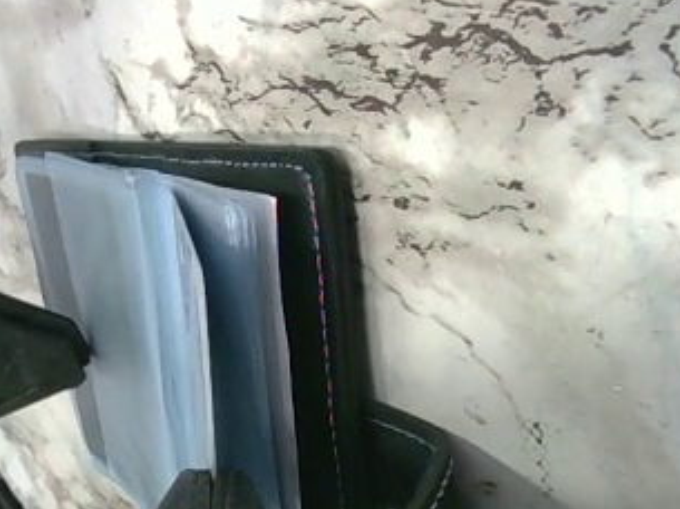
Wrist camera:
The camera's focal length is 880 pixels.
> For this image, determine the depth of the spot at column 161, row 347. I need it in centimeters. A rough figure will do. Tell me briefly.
The spot at column 161, row 347 lies at roughly 19 cm from the camera.
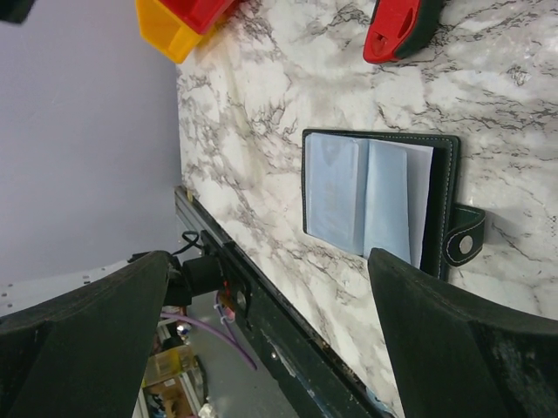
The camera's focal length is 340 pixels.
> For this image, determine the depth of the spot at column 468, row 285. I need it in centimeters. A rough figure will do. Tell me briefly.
The spot at column 468, row 285 lies at roughly 21 cm from the camera.
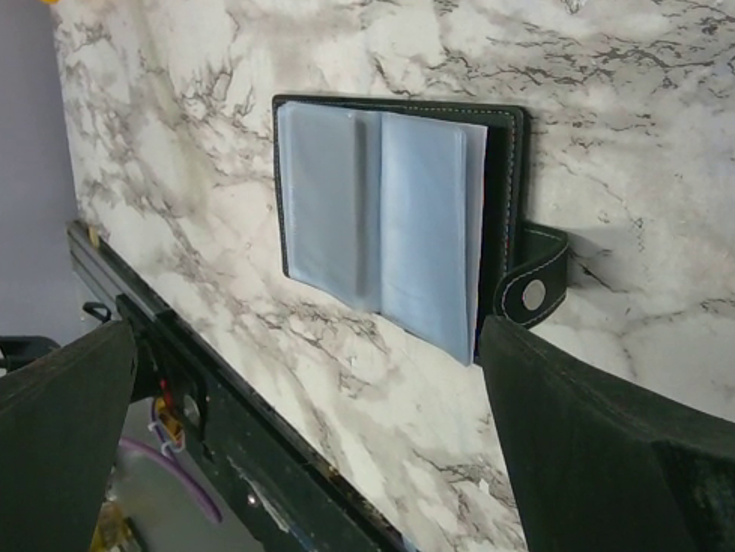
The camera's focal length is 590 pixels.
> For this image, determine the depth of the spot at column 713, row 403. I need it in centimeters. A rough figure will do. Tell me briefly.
The spot at column 713, row 403 lies at roughly 19 cm from the camera.
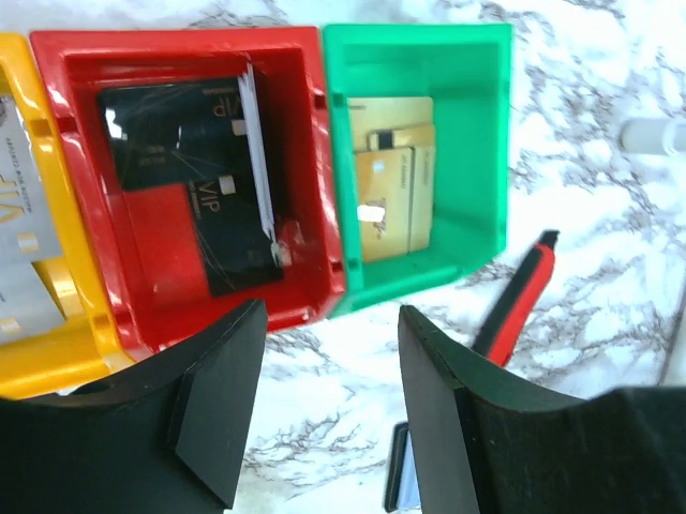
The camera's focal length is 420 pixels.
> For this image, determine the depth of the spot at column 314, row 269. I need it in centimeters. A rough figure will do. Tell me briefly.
The spot at column 314, row 269 lies at roughly 26 cm from the camera.
